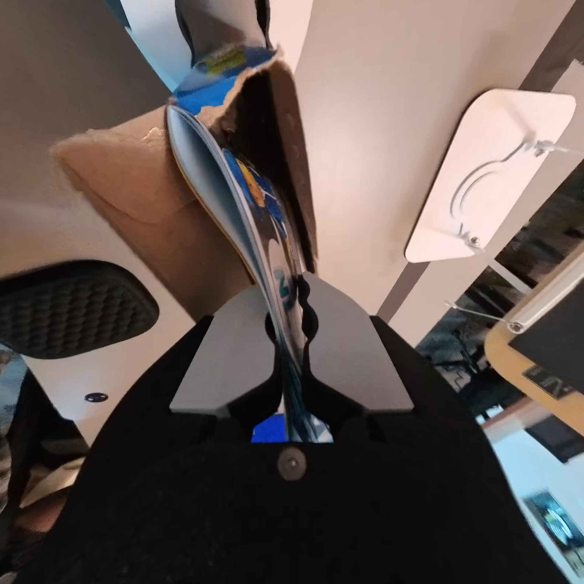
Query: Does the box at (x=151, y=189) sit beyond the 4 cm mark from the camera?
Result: yes
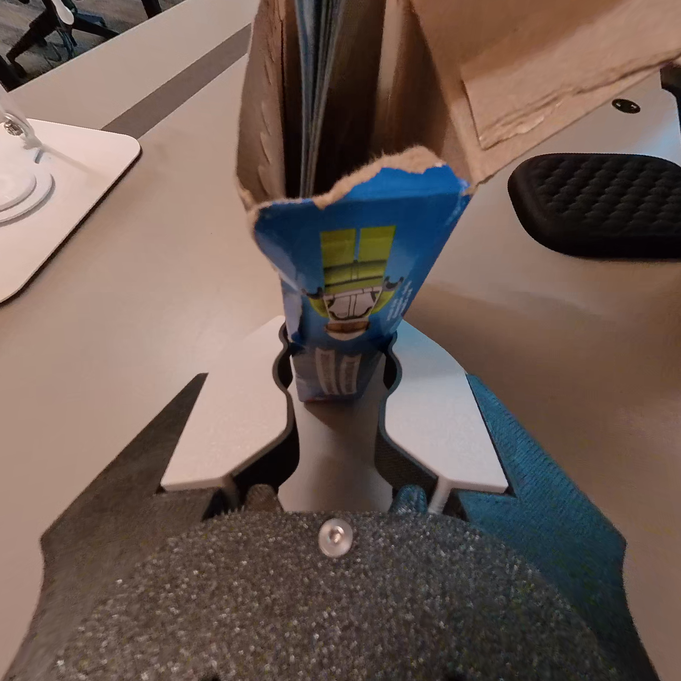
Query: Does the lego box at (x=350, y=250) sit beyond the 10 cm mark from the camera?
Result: no
